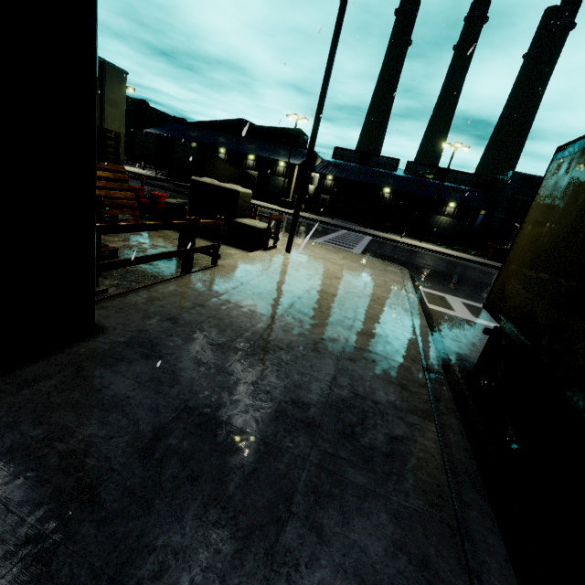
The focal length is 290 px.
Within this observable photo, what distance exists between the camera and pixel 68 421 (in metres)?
2.38

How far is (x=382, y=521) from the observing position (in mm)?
2197

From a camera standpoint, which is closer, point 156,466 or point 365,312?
point 156,466

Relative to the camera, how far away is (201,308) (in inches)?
192

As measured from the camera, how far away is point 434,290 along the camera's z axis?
11.8 meters

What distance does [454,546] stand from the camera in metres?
2.15

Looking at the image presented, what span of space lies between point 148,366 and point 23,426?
3.62 ft

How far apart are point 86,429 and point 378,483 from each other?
246cm

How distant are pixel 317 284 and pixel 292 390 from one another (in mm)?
4605

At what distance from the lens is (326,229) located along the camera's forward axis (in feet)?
82.1

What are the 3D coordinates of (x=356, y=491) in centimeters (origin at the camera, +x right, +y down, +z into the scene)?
(52, 162, 238)

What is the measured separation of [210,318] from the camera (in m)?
4.61

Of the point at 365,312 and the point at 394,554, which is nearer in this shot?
the point at 394,554

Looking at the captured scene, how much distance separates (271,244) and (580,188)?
9110 millimetres

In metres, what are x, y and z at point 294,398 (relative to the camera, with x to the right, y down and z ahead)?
(0.03, 1.19, 3.29)

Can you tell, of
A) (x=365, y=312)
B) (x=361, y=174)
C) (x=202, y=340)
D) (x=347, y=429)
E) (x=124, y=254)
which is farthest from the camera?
(x=361, y=174)

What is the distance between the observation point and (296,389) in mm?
3432

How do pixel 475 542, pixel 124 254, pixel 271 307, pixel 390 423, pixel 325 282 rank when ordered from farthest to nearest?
pixel 325 282 > pixel 124 254 > pixel 271 307 > pixel 390 423 > pixel 475 542

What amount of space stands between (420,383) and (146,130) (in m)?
50.7

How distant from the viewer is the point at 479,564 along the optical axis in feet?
6.70

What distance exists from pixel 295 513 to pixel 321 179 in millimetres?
50191

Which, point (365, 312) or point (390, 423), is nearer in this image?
point (390, 423)

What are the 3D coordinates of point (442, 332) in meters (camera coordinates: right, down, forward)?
(3.74, 0.99, 7.28)
